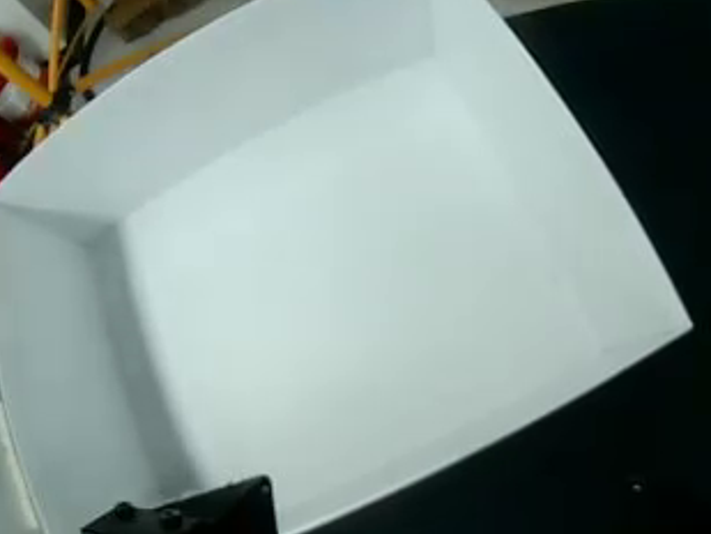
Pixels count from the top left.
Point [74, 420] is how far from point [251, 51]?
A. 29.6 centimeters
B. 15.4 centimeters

A

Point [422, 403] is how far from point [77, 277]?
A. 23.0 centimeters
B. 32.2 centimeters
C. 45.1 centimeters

B

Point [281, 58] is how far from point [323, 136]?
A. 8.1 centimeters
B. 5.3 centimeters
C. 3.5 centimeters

A

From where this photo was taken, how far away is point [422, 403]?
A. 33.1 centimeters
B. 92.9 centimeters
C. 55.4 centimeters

A

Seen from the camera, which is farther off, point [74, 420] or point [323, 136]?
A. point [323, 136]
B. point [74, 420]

A

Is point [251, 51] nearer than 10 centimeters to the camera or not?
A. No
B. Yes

A

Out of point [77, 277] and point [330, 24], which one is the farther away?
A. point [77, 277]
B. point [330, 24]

A

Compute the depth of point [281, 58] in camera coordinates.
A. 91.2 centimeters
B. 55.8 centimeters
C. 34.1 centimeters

C

